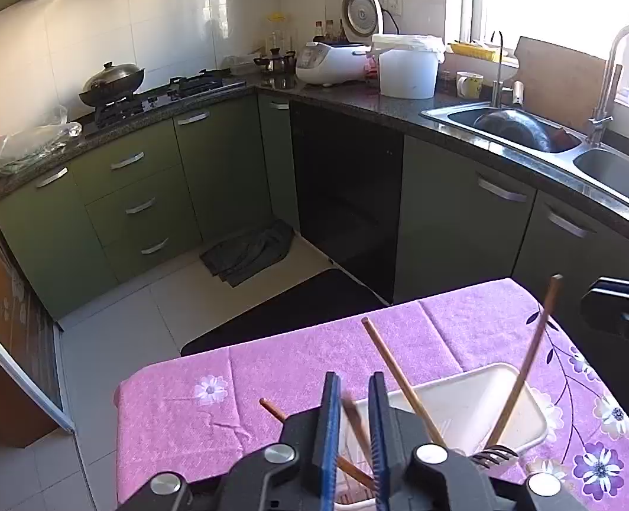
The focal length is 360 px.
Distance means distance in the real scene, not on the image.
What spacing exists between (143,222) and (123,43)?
0.997 metres

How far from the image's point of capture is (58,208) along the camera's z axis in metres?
1.237

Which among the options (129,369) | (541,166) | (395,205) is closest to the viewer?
(541,166)

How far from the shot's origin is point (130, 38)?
1.486 metres

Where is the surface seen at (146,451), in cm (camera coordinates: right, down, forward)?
(-19.4, 21.1, 33.3)

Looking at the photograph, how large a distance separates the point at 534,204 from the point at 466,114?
0.431m

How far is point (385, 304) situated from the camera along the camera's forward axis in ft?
4.646

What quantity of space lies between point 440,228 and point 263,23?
1735 millimetres

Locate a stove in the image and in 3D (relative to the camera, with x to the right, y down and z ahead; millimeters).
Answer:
[149, 97], at (-815, -787, 1536)

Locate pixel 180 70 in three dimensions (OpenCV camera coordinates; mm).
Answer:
(-760, -1043, 1746)

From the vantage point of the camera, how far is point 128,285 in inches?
65.22

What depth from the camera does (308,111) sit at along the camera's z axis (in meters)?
1.267

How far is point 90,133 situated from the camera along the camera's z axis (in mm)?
1271

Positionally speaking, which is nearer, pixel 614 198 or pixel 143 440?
pixel 143 440

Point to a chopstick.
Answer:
(357, 432)

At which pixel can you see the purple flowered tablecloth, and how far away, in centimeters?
(297, 375), 40.7 centimeters

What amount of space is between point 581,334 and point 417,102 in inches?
33.11

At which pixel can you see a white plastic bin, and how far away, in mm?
(473, 410), 210 mm

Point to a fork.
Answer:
(495, 455)

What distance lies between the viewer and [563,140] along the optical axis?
827 millimetres

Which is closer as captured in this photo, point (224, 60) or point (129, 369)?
point (129, 369)

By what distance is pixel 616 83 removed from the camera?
2.382 ft
